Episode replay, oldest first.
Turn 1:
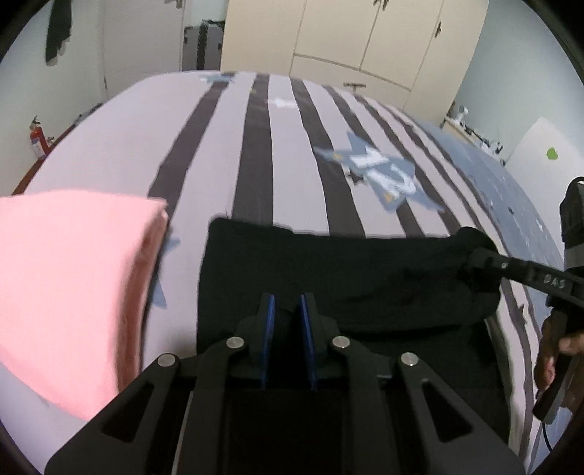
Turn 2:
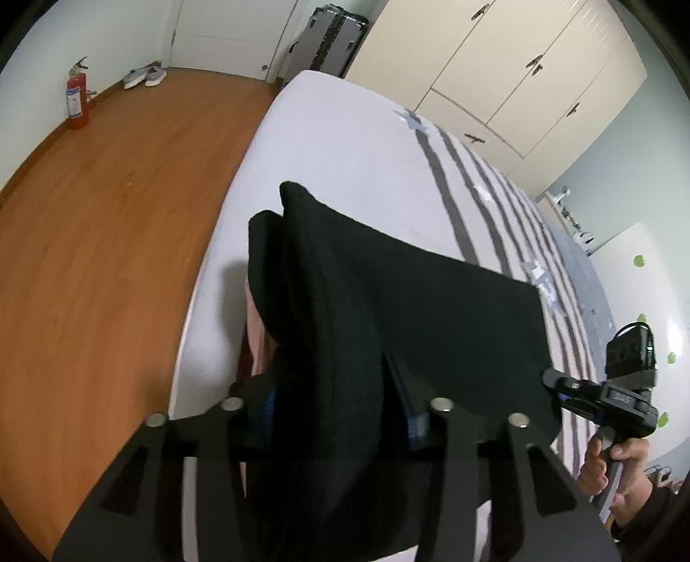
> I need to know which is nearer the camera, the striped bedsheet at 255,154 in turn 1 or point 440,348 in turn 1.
point 440,348 in turn 1
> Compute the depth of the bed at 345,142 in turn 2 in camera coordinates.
~14.5 inches
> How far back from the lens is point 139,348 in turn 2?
~19.7 inches
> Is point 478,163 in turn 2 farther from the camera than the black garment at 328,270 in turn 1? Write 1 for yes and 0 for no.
1
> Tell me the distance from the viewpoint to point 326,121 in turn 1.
~15.6 inches
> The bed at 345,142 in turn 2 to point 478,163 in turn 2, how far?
~19.2 inches
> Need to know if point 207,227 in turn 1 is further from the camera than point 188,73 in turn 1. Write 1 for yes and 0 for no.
0
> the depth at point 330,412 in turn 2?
~3.1 inches
